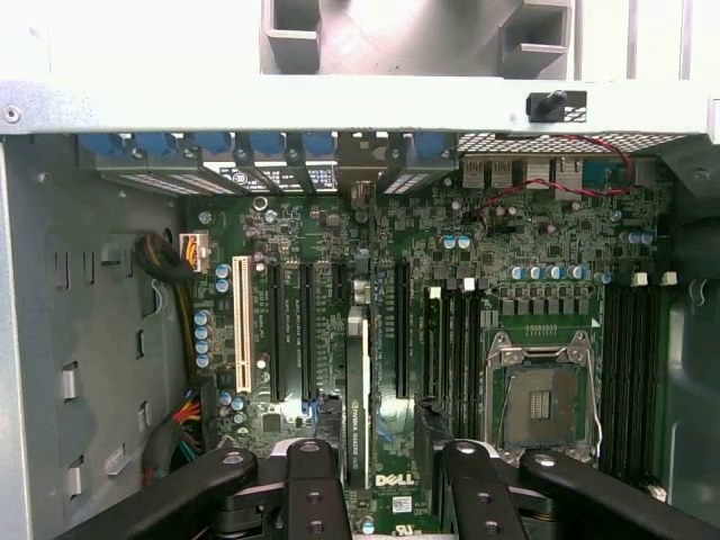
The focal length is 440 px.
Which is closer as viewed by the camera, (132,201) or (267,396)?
(132,201)

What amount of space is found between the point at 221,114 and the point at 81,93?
42 millimetres

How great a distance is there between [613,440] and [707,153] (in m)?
0.20

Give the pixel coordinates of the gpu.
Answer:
(357, 394)

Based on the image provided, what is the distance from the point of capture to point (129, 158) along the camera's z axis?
17.2 cm

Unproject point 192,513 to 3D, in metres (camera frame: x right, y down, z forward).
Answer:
(-0.032, 0.046, 0.085)

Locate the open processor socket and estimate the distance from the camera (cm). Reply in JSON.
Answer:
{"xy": [540, 388], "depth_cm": 30.0}

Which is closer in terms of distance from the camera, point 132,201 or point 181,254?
point 132,201

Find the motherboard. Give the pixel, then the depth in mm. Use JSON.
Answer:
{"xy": [540, 242], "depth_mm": 294}

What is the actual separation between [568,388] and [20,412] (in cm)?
30.1

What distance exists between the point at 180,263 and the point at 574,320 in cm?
25.2

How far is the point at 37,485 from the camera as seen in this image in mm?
150

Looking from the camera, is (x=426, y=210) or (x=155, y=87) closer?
(x=155, y=87)

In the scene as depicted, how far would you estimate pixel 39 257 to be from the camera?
0.15 meters

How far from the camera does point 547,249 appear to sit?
0.965ft

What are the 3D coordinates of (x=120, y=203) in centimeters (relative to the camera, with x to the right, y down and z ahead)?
(-11.3, -3.4, 20.9)

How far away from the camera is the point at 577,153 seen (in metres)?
0.26

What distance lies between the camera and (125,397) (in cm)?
21.3

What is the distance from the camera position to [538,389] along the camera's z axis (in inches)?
11.82

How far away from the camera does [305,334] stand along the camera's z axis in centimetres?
29.1
